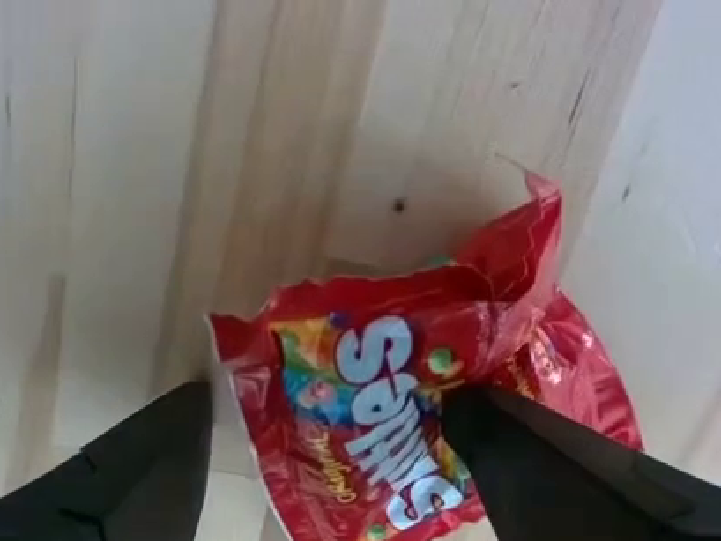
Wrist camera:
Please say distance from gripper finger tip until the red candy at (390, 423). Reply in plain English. Distance from the fingertips to the red candy at (390, 423): 1.7 centimeters.
